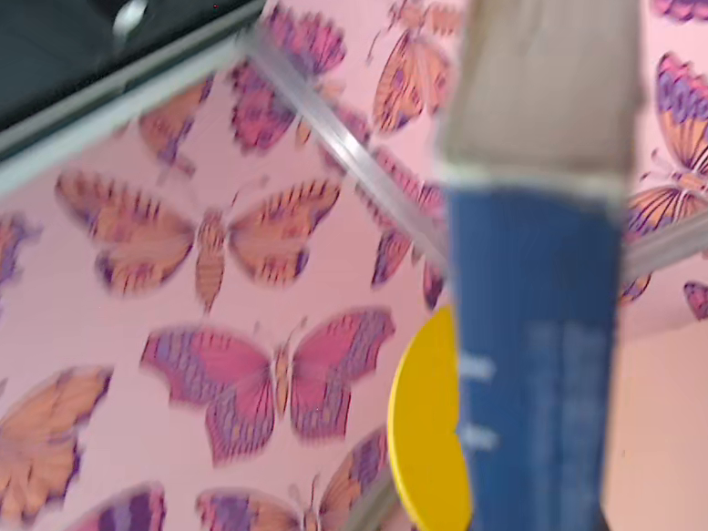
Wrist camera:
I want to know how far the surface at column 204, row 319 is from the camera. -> 858 millimetres.
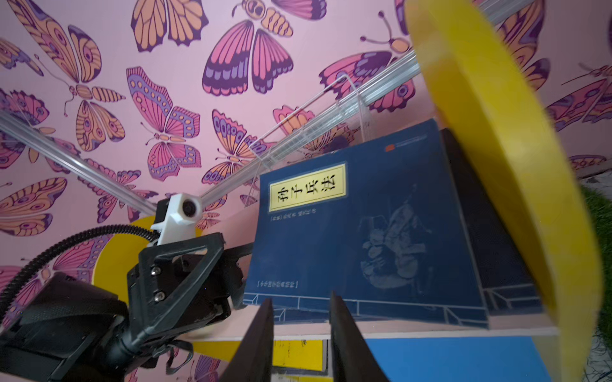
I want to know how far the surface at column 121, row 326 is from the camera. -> 209 millimetres.
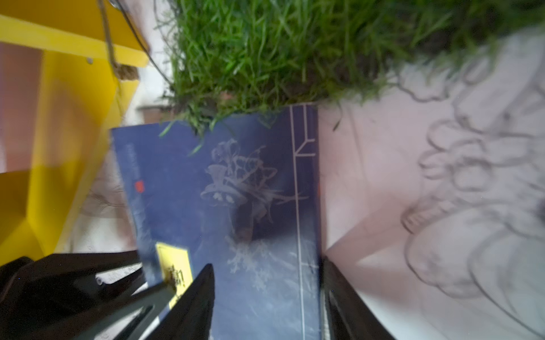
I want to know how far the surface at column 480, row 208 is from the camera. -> 64 millimetres.
